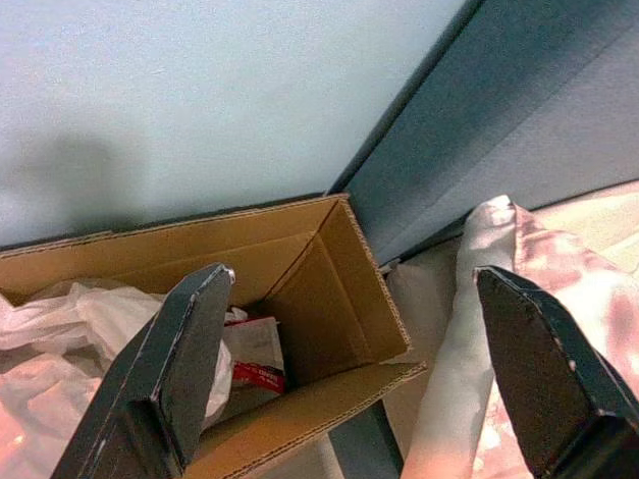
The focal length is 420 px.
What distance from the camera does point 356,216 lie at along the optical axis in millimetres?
484

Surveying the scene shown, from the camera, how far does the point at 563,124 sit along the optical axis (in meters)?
0.318

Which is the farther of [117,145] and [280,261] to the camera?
[280,261]

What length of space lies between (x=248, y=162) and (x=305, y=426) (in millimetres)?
243

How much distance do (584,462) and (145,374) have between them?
3.00 inches

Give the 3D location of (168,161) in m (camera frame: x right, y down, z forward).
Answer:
(-0.122, -0.063, 0.333)

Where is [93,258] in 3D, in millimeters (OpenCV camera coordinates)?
(-190, 16, 347)

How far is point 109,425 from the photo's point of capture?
6.4 cm

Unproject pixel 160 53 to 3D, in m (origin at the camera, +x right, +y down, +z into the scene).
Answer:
(-0.093, -0.109, 0.242)

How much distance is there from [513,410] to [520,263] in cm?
35.0

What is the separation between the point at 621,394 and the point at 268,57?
0.269m

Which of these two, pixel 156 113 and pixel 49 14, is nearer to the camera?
pixel 49 14

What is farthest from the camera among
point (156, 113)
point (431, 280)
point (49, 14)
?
point (431, 280)

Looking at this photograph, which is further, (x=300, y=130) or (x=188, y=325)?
(x=300, y=130)

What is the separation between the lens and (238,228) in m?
0.433

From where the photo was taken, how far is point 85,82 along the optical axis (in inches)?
9.49

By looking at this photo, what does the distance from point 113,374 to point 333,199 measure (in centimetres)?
40.5

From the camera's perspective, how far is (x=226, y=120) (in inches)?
12.41

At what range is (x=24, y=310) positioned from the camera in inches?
12.26

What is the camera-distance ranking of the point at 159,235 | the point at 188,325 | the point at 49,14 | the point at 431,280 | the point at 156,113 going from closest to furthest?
the point at 188,325
the point at 49,14
the point at 156,113
the point at 159,235
the point at 431,280

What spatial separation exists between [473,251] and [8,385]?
42.5 centimetres

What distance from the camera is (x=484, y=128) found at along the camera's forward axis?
31.8cm

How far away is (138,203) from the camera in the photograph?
0.370 metres
